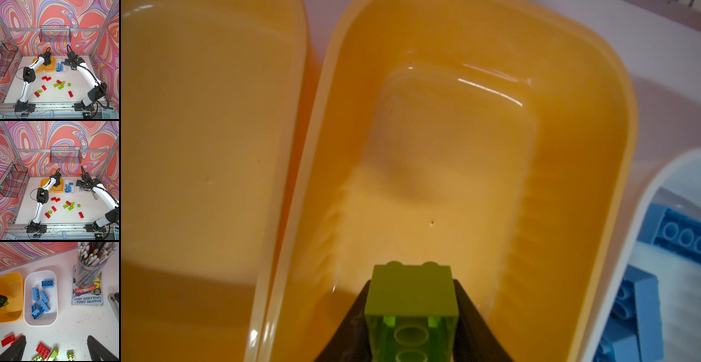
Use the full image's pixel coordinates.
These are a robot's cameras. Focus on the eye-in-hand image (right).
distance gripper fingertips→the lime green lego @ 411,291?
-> 2.5 cm.
